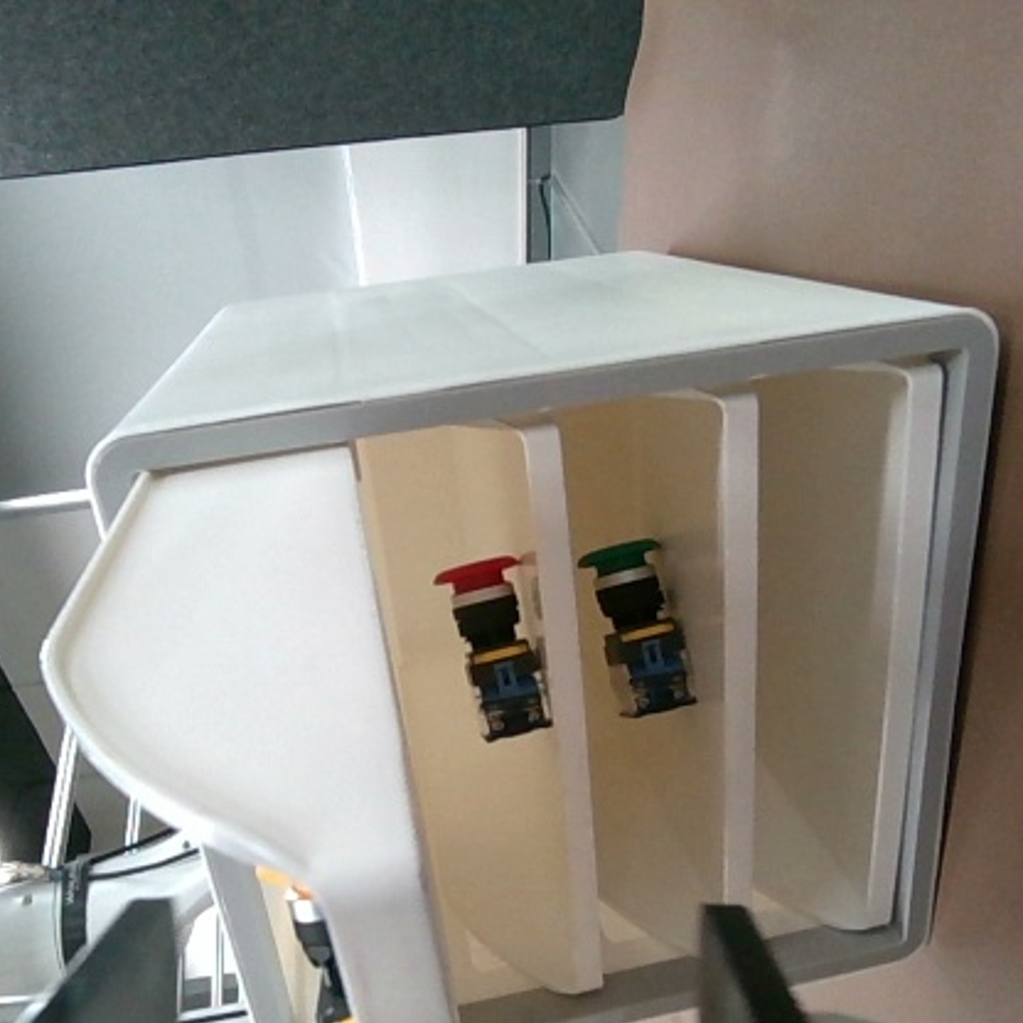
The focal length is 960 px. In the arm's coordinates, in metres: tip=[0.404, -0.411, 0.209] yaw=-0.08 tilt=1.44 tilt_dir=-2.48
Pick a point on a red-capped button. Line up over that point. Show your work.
Red-capped button: at (490, 645)
Going straight down, the gripper lands at: (437, 960)
Error right in the image ≈ -0.195 m, after correcting for the viewing angle (in raw pixels, the point is right of the landing spot)
Error up in the image ≈ -0.153 m, after correcting for the viewing angle (in raw pixels, the point is above the landing spot)
Image right, in the arm's axes = (cos(yaw), sin(yaw)) = (cos(-0.08), sin(-0.08)) = (0.997, -0.080)
Image up, in the arm's axes = (-sin(yaw), cos(yaw)) = (0.080, 0.997)
Move = error right * image right + error up * image up = -0.195 * (0.997, -0.080) + (-0.153) * (0.080, 0.997) = (-0.207, -0.137) m
Target = tip + move = (0.404, -0.411) + (-0.207, -0.137) = (0.197, -0.548) m
Distance to move = sqrt((-0.207)^2 + (-0.137)^2) = 0.248 m
Lined up before moving (within 0.02 m)? 0.248 >= 0.02, so no
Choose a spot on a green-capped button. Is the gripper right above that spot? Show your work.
Green-capped button: at (638, 630)
Going straight down, the gripper lands at: (437, 960)
Error right in the image ≈ -0.195 m, after correcting for the viewing angle (in raw pixels, the point is right of the landing spot)
Error up in the image ≈ -0.159 m, after correcting for the viewing angle (in raw pixels, the point is above the landing spot)
Image right, in the arm's axes = (cos(yaw), sin(yaw)) = (cos(-0.08), sin(-0.08)) = (0.997, -0.080)
Image up, in the arm's axes = (-sin(yaw), cos(yaw)) = (0.080, 0.997)
Move = error right * image right + error up * image up = -0.195 * (0.997, -0.080) + (-0.159) * (0.080, 0.997) = (-0.207, -0.143) m
Target = tip + move = (0.404, -0.411) + (-0.207, -0.143) = (0.197, -0.554) m
Distance to move = sqrt((-0.207)^2 + (-0.143)^2) = 0.252 m
Lined up (within 0.02 m)? 0.252 >= 0.02, so no
